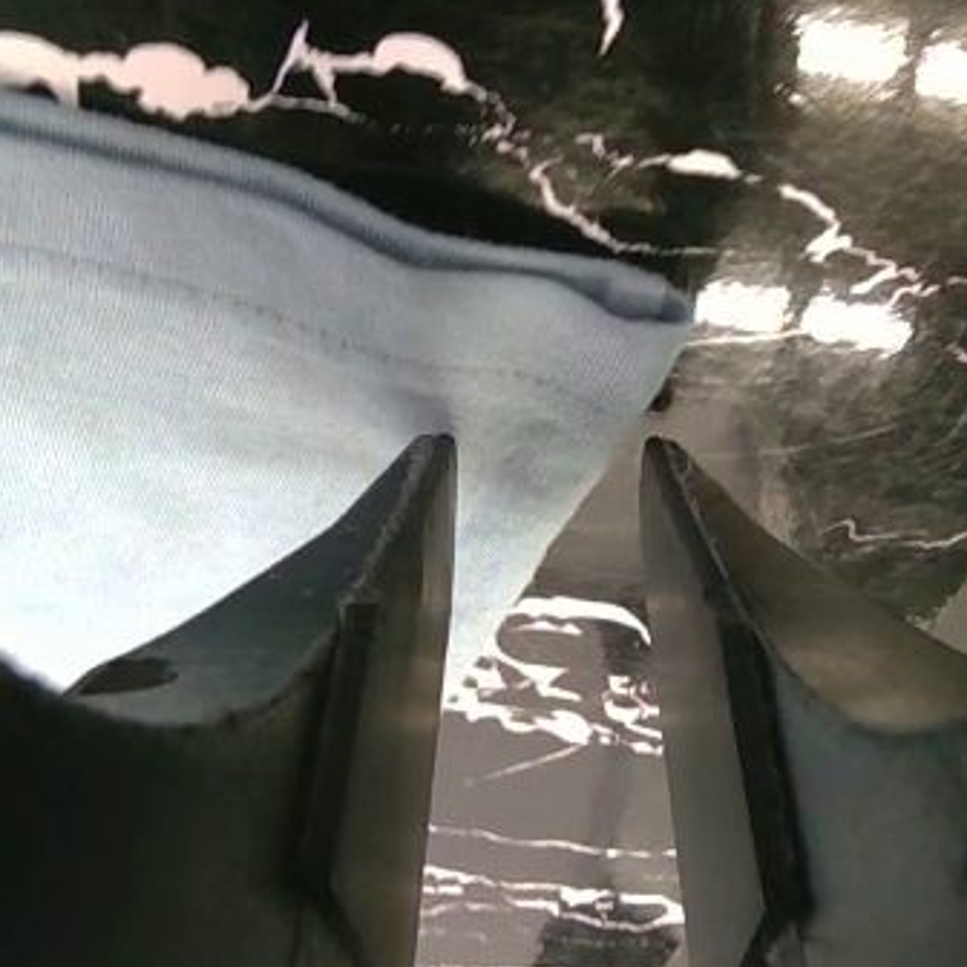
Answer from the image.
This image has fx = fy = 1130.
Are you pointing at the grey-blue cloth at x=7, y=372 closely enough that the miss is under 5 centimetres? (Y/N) N.
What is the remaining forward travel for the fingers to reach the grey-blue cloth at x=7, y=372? 0.9 centimetres forward.
